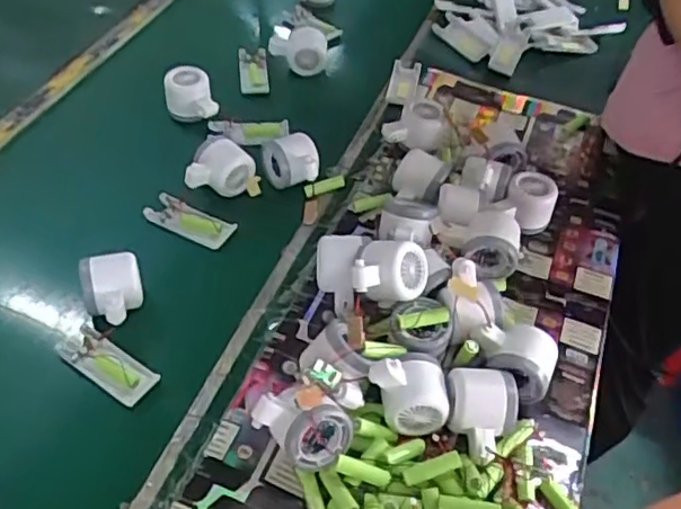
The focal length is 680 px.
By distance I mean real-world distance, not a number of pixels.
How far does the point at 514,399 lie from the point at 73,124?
2.177 feet

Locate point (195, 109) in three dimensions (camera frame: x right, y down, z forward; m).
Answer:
(-0.188, -0.188, 0.878)

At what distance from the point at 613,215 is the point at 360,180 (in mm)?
308

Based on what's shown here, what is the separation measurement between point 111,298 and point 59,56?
510 mm

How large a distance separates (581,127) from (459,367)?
47.4 centimetres

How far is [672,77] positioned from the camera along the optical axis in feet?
2.47

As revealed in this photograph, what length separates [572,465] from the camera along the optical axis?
0.61 meters

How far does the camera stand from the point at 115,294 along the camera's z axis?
0.66 metres

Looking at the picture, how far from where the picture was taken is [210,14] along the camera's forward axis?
1.13 meters

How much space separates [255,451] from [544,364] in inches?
10.77

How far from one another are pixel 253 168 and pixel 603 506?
3.380 feet

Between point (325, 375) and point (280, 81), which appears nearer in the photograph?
point (325, 375)

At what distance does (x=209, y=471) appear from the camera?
57.6 centimetres

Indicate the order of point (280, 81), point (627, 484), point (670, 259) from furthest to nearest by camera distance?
point (627, 484), point (280, 81), point (670, 259)

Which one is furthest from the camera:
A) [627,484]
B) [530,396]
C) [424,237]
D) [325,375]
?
[627,484]

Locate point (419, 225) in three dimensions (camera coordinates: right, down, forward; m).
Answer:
(0.083, -0.030, 0.707)

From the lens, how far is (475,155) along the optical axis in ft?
2.73

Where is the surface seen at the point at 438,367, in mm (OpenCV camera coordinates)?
(87, 101, 604)

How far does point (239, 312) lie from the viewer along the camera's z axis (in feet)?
2.33

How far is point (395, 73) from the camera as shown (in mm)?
983

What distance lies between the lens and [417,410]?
58.1 cm

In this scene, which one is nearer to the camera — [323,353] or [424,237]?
[323,353]

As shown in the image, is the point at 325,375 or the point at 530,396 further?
the point at 530,396
